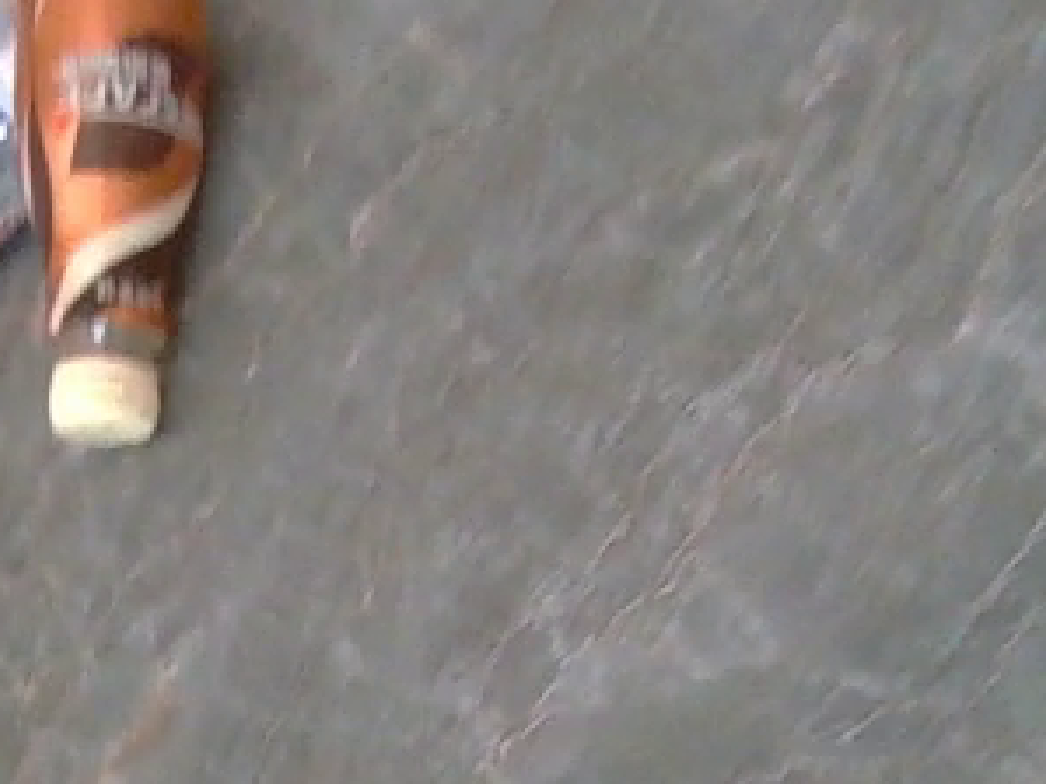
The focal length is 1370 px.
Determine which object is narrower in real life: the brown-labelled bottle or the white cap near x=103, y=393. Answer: white cap
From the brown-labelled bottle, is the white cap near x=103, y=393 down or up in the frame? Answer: down
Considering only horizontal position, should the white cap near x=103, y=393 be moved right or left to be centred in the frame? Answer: right
